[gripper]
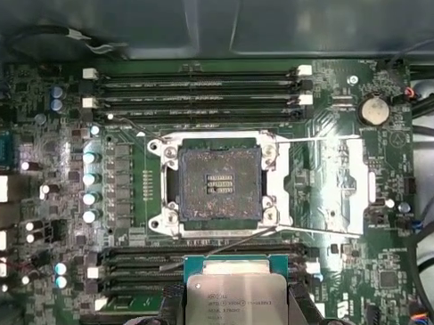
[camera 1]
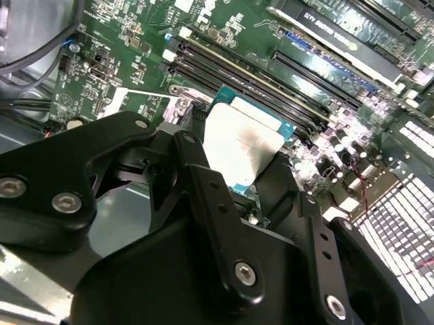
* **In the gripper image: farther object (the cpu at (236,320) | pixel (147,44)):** Pixel (147,44)
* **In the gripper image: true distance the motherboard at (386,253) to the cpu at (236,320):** 159 mm
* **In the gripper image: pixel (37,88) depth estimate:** 253 mm
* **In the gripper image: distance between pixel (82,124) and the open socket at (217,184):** 105 mm
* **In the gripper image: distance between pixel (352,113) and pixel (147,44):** 154 mm
